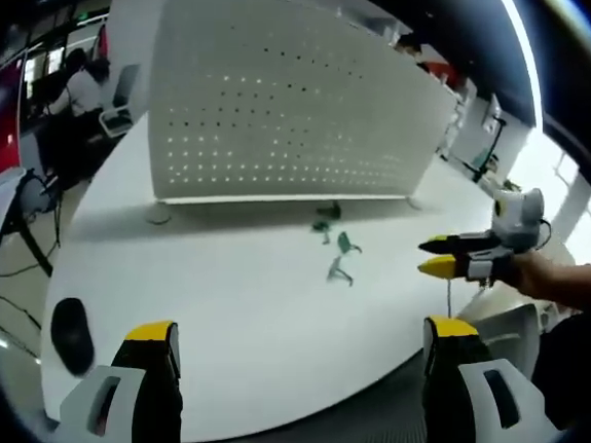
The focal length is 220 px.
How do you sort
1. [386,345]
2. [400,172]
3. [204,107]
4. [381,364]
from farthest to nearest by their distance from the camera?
[400,172]
[204,107]
[386,345]
[381,364]

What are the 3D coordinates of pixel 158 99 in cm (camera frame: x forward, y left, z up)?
(23.6, 20.1, 17.8)

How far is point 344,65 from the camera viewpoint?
30.0cm

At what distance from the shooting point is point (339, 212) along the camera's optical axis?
0.461 meters

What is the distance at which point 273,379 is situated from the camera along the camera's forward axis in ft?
0.643

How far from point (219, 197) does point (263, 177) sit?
0.094 metres

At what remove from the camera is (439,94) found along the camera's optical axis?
1.307 ft

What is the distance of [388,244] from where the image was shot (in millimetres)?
435

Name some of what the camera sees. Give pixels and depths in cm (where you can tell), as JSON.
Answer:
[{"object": "white perforated mounting plate", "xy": [285, 103], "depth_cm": 32.1}, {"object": "white table", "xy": [224, 308], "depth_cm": 25.0}, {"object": "cable", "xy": [448, 298]}, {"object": "black mouse", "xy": [69, 330]}]

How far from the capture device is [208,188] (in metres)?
0.376

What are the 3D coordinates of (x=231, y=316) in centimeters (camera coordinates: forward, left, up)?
(24.5, 7.9, -11.7)

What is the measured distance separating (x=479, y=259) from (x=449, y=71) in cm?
461.3

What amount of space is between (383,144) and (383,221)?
0.185 meters

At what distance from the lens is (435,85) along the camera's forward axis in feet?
1.244

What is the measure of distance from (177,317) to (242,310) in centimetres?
8.4

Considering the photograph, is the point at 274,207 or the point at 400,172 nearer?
the point at 274,207

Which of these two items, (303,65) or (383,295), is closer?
(303,65)

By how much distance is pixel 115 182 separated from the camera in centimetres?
36.4
